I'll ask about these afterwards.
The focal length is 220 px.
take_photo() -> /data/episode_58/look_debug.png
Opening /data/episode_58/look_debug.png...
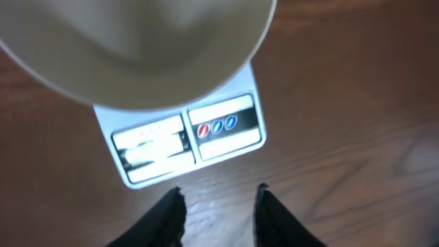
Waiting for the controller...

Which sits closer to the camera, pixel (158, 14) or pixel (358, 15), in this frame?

Pixel (158, 14)

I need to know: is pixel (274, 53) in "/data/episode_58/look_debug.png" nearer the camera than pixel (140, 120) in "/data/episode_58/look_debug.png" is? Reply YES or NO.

NO

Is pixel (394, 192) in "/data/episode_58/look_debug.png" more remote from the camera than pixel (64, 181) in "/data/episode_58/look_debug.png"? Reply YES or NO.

YES

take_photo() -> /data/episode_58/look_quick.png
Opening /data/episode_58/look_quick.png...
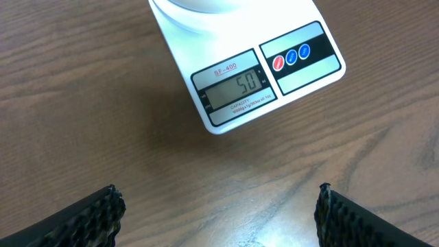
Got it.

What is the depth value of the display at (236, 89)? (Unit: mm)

212 millimetres

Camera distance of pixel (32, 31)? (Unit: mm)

243 millimetres

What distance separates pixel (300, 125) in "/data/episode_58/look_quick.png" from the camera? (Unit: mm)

222 millimetres

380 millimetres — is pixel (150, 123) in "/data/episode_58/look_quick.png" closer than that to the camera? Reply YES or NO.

YES

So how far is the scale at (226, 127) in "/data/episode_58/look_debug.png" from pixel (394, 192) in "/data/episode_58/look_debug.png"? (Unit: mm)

256 millimetres

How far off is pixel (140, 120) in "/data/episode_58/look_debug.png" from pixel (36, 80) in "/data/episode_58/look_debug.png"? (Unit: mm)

105 millimetres

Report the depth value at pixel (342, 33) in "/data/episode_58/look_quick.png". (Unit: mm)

241 millimetres

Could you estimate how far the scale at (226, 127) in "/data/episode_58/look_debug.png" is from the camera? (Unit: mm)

226 millimetres

